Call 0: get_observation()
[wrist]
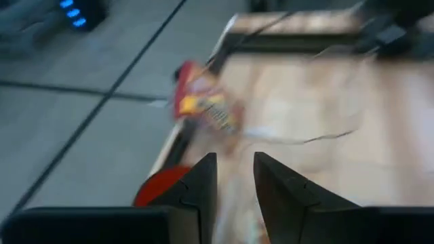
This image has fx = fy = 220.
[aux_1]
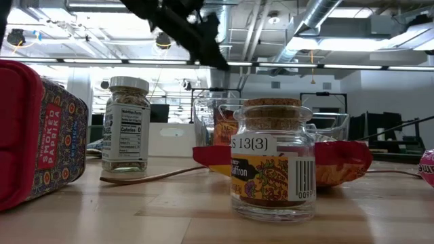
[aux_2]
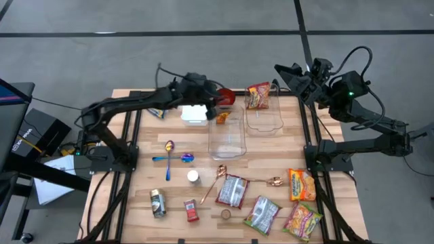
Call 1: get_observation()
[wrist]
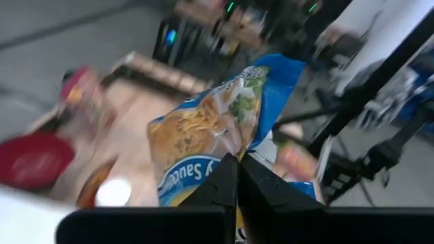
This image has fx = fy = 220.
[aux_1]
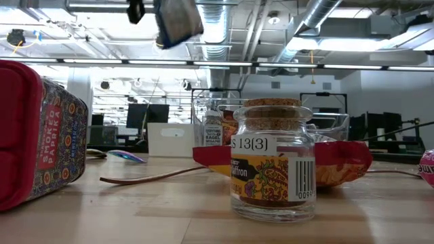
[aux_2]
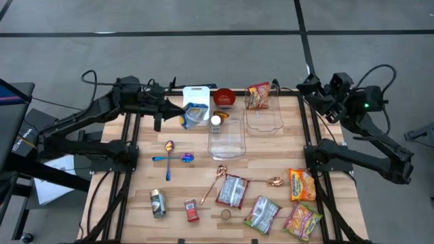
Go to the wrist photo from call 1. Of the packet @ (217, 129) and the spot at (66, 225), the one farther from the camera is the packet @ (217, 129).
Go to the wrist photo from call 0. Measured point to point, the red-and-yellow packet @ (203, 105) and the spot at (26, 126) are 2359 mm apart.
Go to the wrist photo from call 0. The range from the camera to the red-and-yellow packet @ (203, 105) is 339 mm.
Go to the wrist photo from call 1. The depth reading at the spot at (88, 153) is 473 mm.
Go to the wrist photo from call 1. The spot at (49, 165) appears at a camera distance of 387 mm.
